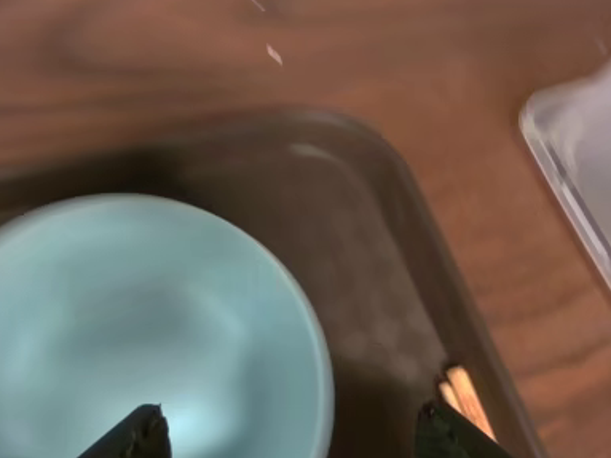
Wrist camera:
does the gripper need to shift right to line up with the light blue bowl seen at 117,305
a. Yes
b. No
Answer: b.
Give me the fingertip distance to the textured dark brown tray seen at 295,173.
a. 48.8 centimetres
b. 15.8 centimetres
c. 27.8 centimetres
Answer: b.
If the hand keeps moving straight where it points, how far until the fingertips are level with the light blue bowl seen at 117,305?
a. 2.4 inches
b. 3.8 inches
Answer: b.
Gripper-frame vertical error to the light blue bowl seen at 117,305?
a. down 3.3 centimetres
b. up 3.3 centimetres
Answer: a.
